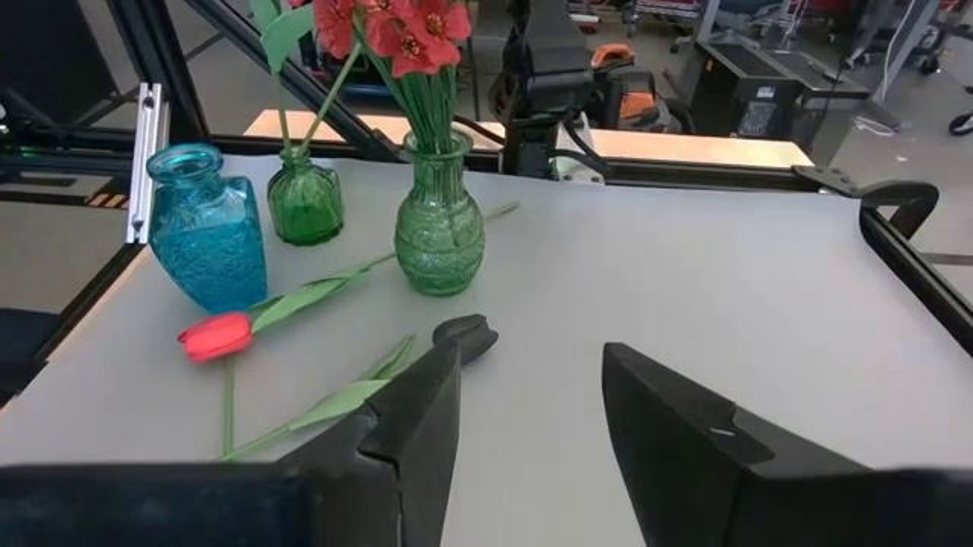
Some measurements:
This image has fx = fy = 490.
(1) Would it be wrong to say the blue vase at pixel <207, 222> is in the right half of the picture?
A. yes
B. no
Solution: A
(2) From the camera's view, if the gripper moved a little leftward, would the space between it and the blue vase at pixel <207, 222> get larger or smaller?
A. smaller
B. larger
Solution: A
